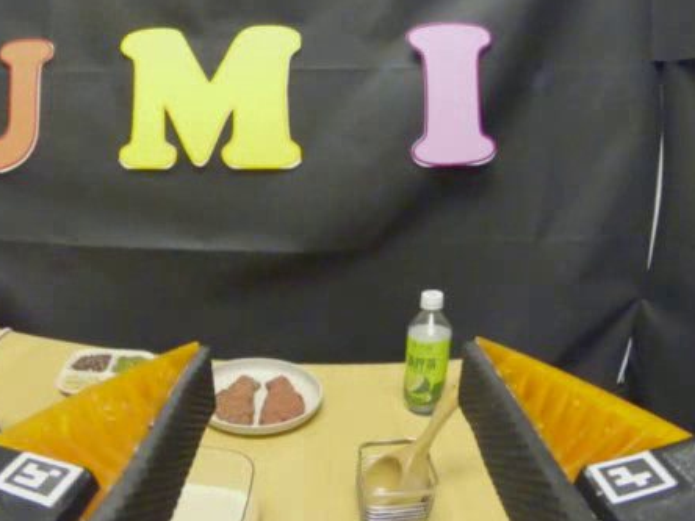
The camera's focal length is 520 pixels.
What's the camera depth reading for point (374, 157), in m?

around 0.923 m

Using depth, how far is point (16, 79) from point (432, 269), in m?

around 0.949 m

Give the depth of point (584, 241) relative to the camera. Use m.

around 0.970 m

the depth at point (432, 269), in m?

around 0.987 m

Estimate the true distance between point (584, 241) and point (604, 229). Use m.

around 0.055 m

